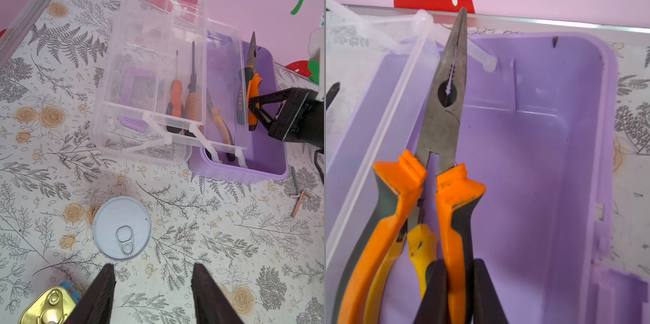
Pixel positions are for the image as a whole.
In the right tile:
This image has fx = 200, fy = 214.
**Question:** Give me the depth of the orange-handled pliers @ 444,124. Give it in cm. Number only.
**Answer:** 8.4

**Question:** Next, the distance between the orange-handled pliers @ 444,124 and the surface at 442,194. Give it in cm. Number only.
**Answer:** 2.8

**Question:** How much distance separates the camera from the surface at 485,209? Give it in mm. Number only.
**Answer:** 166

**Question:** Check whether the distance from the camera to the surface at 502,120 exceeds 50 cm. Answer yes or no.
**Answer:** No

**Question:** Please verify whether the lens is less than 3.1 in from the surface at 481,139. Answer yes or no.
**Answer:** No

